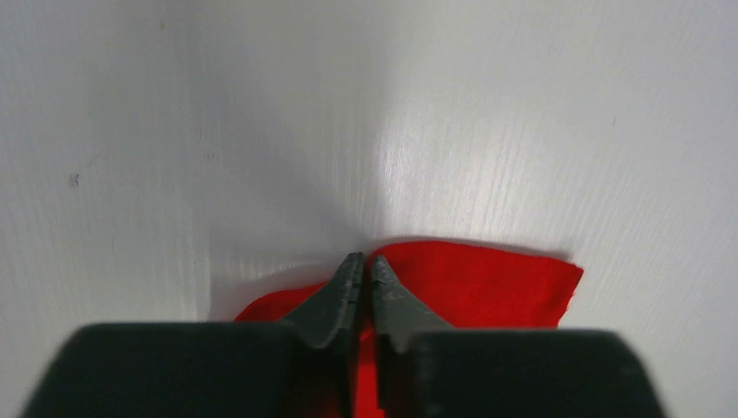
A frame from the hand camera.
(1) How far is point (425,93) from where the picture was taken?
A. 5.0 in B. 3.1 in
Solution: A.
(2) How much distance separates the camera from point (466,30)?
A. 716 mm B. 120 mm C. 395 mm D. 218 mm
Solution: B.
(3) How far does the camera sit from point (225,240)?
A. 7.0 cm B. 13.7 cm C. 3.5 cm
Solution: B.
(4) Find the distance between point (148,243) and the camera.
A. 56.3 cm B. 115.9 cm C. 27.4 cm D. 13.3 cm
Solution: D.
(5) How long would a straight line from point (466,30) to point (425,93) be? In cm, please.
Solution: 2.3 cm
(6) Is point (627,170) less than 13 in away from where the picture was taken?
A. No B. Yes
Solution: B.
